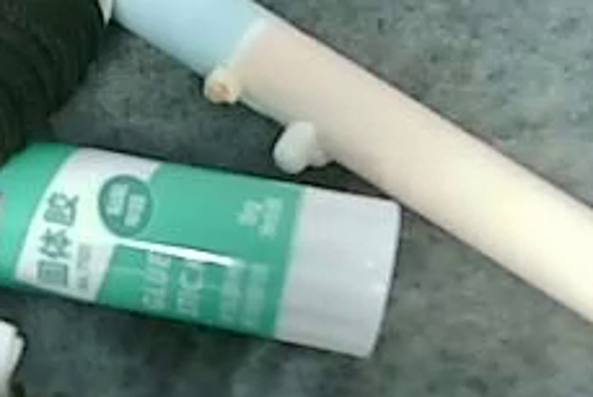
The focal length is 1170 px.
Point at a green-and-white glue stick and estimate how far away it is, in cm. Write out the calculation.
Pixel: (229, 250)
Opposite edges: (139, 310), (167, 165)
Size in the image = √((167 − 139)² + (310 − 165)²) = 148 px
Physical size ≈ 2.0 cm
Distance from the camera = focal length × physical size / size in the image = 1170 × 2.0 / 148 = 15.8 cm
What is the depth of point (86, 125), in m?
0.172
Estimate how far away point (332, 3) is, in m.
0.177
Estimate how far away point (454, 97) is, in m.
0.172
